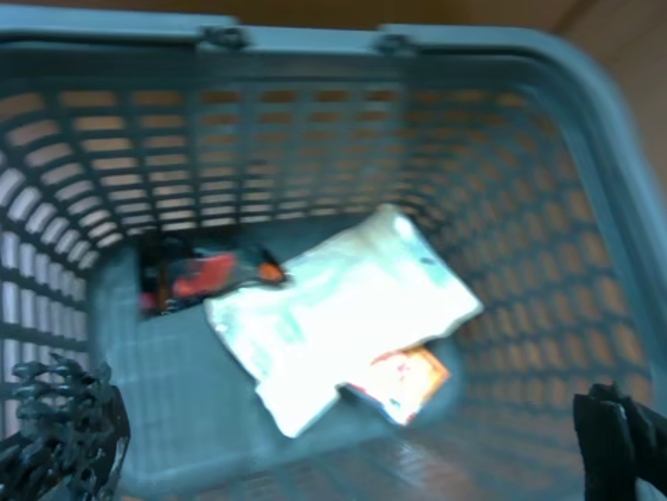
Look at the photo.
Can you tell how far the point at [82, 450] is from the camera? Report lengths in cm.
Roughly 8.2 centimetres from the viewpoint.
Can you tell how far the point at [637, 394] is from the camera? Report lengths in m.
Estimated at 0.294 metres.
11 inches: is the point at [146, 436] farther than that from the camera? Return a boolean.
True
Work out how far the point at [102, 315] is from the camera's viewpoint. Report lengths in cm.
Looks like 41.6 centimetres.
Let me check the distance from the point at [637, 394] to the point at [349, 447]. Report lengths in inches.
That's roughly 9.6 inches.
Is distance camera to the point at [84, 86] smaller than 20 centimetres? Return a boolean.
False
